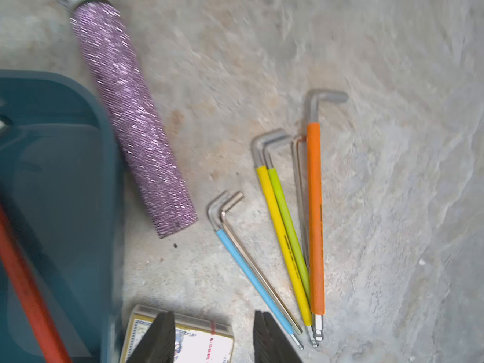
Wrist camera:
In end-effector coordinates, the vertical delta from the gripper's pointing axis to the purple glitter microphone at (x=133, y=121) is 1.5 in up.
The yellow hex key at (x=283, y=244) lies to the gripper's right.
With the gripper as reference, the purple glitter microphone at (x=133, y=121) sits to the left.
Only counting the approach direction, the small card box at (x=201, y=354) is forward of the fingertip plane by 2.1 in.
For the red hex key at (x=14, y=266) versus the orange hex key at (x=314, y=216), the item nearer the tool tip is the orange hex key.
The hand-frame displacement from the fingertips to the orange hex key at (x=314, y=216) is 3.4 in right, 1.6 in down and 4.7 in forward.
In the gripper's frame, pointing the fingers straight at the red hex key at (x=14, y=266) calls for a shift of 6.3 in left and 2.3 in down.
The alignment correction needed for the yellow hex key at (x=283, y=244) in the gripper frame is 2.3 in right and 2.5 in down.
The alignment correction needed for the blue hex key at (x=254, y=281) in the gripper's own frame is 1.2 in right and 3.5 in down.
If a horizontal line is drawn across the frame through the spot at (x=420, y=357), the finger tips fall above it.
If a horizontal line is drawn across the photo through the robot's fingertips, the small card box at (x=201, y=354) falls below it.
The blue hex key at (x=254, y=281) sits 5.2 in from the gripper's fingertips.
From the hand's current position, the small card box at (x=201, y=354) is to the left.
